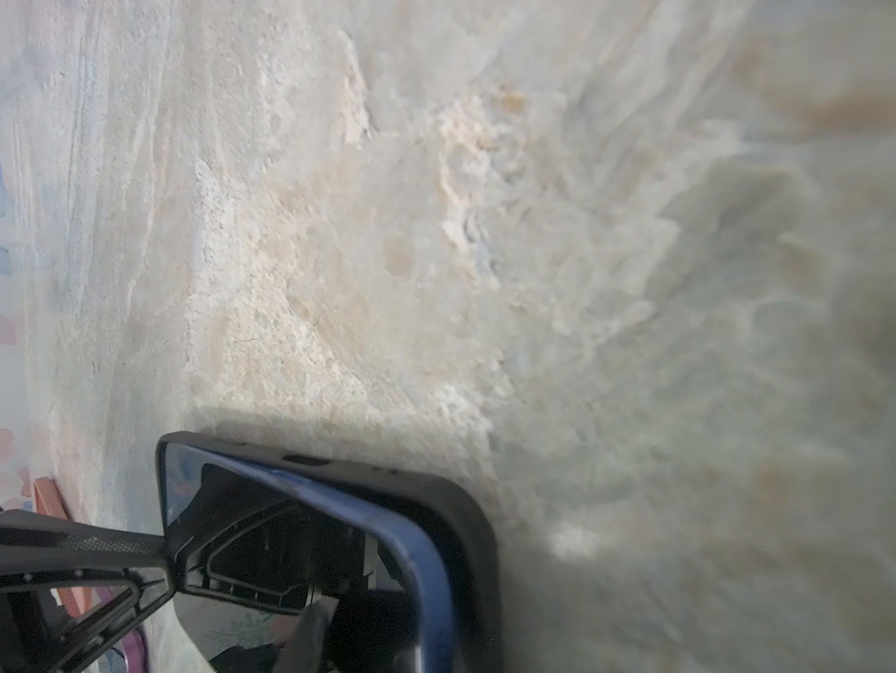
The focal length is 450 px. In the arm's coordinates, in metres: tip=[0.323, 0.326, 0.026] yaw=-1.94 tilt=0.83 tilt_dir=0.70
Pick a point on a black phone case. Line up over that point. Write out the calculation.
Black phone case: at (472, 529)
Where the gripper would land: (406, 616)
Error right in the picture ≈ 0.016 m
Error up in the picture ≈ 0.023 m
Picture right, in the arm's axes = (cos(yaw), sin(yaw)) = (cos(-1.94), sin(-1.94)) = (-0.361, -0.933)
Picture up, in the arm's axes = (-sin(yaw), cos(yaw)) = (0.933, -0.361)
Move = error right × picture right + error up × picture up = 0.016 × (-0.361, -0.933) + 0.023 × (0.933, -0.361) = (0.016, -0.023) m
Target = tip + move = (0.323, 0.326) + (0.016, -0.023) = (0.339, 0.303) m
Distance to move = √(0.016² + (-0.023)²) = 0.028 m
Lined up before moving (within 0.02 m)? 0.028 ≥ 0.02, so no
